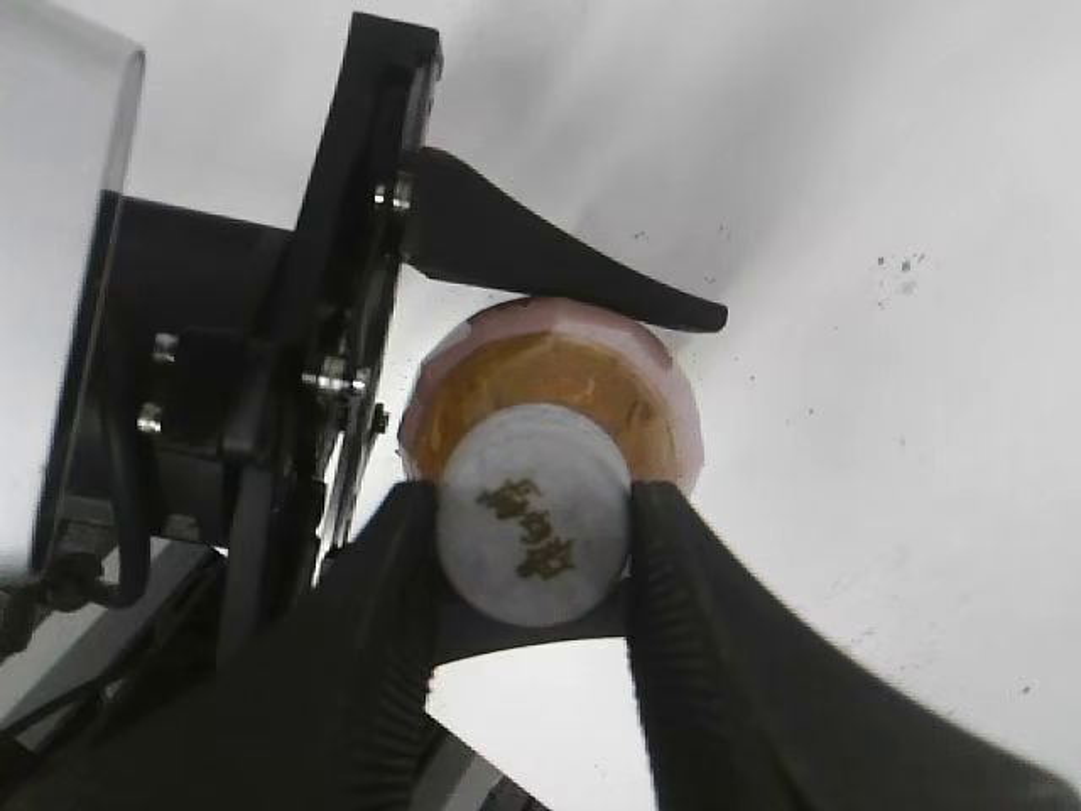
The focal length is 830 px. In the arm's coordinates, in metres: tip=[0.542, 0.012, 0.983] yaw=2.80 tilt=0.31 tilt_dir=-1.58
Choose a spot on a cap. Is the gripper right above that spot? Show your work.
Cap: at (532, 522)
Going straight down, the gripper lands at: (536, 549)
Offset right in the image ≈ 0.001 m
Offset up in the image ≈ 0.010 m
Image right, in the arm's axes = (cos(yaw), sin(yaw)) = (cos(2.80), sin(2.80)) = (-0.942, 0.335)
Image up, in the arm's axes = (-sin(yaw), cos(yaw)) = (-0.335, -0.942)
Move = offset right × image right + offset up × image up = 0.001 × (-0.942, 0.335) + 0.010 × (-0.335, -0.942) = (-0.004, -0.009) m
New position = tip + move = (0.542, 0.012) + (-0.004, -0.009) = (0.538, 0.003) m
Distance to move = √((-0.004)² + (-0.009)²) = 0.010 m
Lined up (within 0.02 m)? 0.010 < 0.02, so yes
